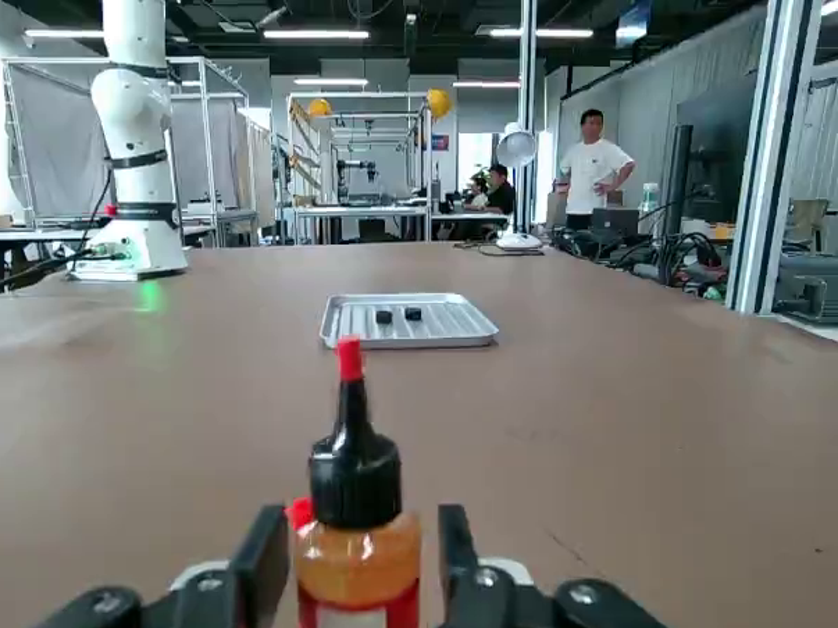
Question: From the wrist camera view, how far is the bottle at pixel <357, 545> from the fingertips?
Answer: 35 mm

